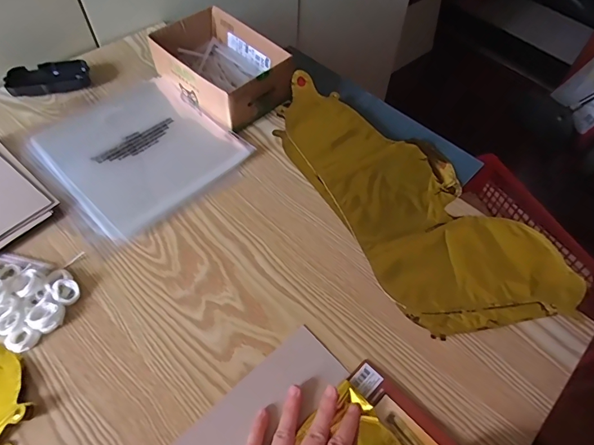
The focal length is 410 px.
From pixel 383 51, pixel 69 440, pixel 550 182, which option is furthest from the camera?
pixel 550 182

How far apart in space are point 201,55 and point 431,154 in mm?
385

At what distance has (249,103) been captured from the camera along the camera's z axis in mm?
570

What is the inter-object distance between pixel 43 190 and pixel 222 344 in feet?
0.989

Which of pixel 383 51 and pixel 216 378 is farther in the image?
pixel 383 51

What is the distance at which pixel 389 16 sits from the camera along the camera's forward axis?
1.456m

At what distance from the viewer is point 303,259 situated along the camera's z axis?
0.474m

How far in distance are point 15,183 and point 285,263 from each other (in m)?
0.344

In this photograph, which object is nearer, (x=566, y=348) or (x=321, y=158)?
(x=566, y=348)

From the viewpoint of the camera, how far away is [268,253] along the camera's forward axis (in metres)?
0.478

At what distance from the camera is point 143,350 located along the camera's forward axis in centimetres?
41.2

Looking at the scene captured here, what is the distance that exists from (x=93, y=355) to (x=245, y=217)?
0.709ft

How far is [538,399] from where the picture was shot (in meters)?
0.393

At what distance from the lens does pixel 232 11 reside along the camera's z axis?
3.357ft

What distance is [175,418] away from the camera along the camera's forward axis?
37.9cm

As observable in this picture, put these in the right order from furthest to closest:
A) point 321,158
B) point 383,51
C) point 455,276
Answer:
point 383,51 > point 321,158 > point 455,276

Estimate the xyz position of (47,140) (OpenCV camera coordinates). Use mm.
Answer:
(-334, -109, 557)

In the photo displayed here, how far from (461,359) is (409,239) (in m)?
0.143

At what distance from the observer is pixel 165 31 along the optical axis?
0.618m

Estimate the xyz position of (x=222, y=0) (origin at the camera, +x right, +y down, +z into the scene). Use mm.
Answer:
(-182, -546, 1008)

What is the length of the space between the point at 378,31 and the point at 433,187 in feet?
3.830

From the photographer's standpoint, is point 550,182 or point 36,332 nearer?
point 36,332

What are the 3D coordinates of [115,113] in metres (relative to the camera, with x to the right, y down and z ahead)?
(-0.258, -0.156, 0.590)
